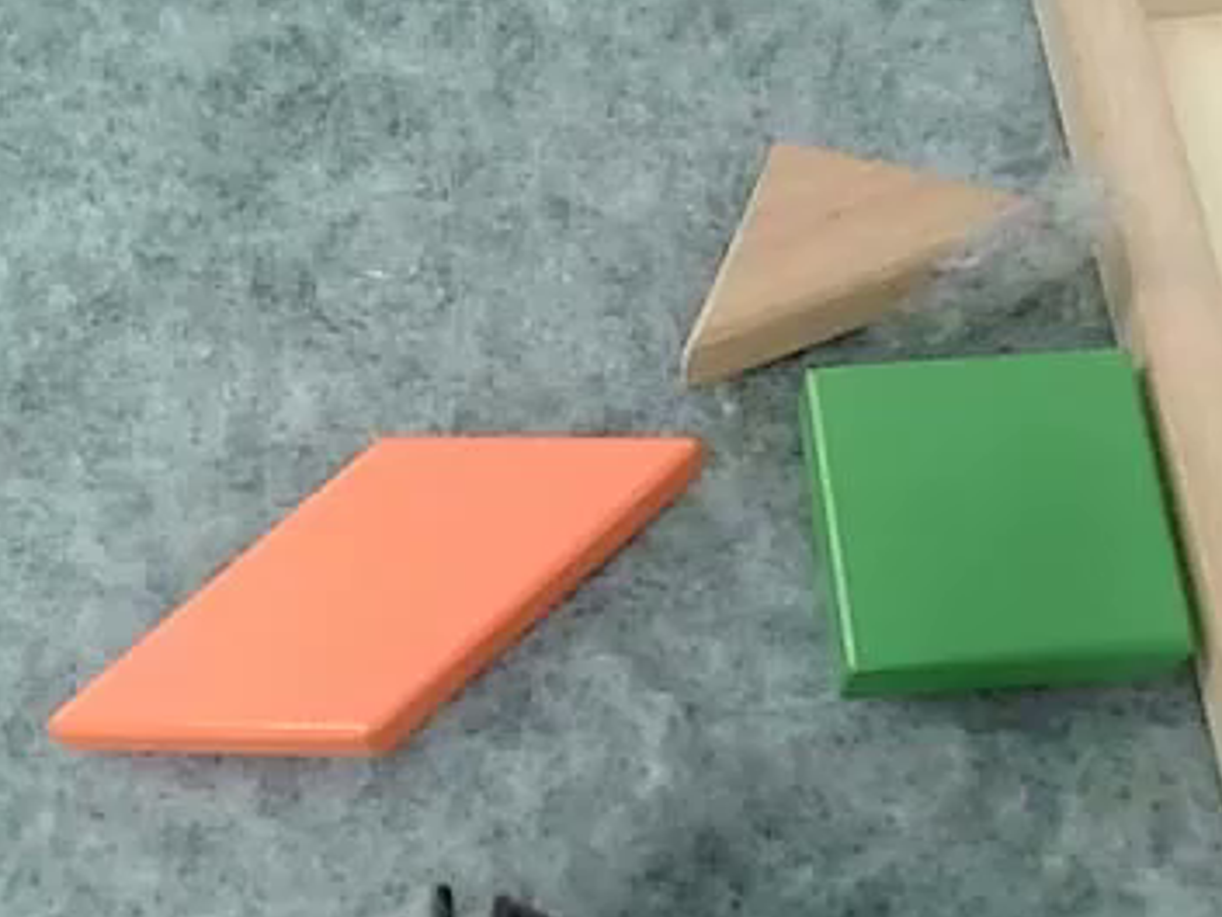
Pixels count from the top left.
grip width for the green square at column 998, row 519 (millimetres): 34
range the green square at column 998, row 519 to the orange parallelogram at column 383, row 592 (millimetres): 61
